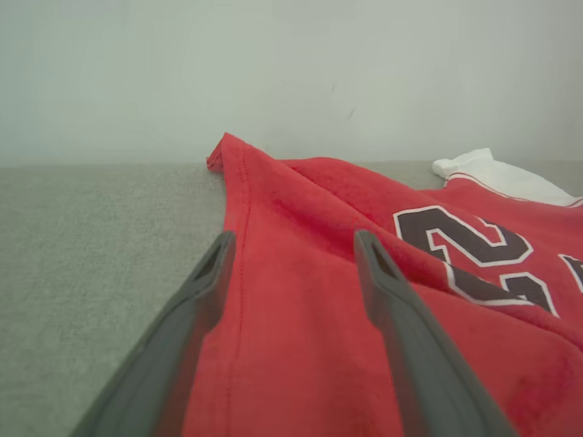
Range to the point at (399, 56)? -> roughly 39.2 centimeters
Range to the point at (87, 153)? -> roughly 38.4 centimeters
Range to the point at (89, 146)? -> roughly 38.0 centimeters
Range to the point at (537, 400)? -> roughly 10.9 centimeters
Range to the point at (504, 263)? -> roughly 17.6 centimeters
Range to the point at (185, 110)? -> roughly 38.2 centimeters
